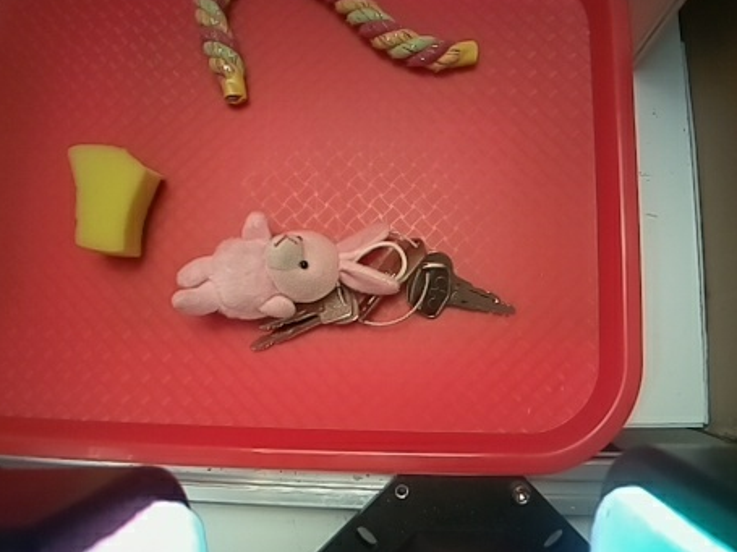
What is the depth value of the bunny seen at 253,272 (cm)?
27.0 centimeters
I want to know how far the keys seen at 407,287 is from the camera. Use cm.
28.6 centimeters
I need to know if the spot at 18,437 is closer than 13 centimeters to the camera. (yes/no)
no
How far back from the lens is the spot at 5,167 (cm)?
31.7 centimeters
